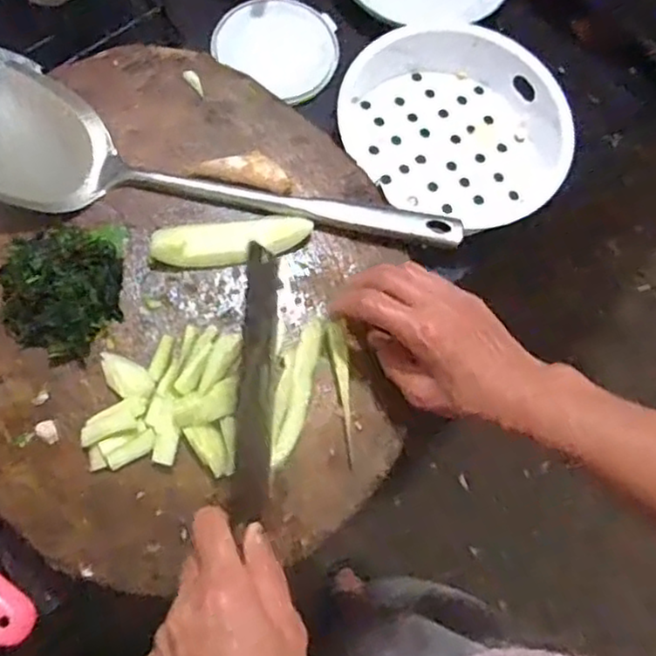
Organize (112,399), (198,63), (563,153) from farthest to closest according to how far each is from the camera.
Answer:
(563,153), (198,63), (112,399)

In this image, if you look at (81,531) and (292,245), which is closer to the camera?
(81,531)

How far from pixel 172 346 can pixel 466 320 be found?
0.211m

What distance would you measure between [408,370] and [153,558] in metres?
0.213

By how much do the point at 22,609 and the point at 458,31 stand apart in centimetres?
58.9

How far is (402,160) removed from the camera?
64.8 cm

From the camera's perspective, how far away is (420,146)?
0.653m

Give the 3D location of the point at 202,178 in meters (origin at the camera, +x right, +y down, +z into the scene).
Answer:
(-0.099, -0.119, 0.517)

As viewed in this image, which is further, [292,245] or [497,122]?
[497,122]

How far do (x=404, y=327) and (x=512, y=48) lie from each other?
13.22 inches

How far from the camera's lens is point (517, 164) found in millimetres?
663

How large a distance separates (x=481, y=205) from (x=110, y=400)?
15.03 inches

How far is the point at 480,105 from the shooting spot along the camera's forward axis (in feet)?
2.200

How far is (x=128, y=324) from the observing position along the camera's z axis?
19.60 inches

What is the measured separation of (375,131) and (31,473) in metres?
0.431

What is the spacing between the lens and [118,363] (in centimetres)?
48.3

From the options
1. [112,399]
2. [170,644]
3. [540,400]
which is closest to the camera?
[170,644]

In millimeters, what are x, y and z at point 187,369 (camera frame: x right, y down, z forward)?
(-102, 30, 488)

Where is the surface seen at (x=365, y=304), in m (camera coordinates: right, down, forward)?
(0.024, -0.016, 0.449)

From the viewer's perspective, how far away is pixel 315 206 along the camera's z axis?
0.538m

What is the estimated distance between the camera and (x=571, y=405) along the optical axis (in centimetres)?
43.5

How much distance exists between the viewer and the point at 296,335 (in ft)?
1.646

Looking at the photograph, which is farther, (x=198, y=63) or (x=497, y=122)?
(x=497, y=122)
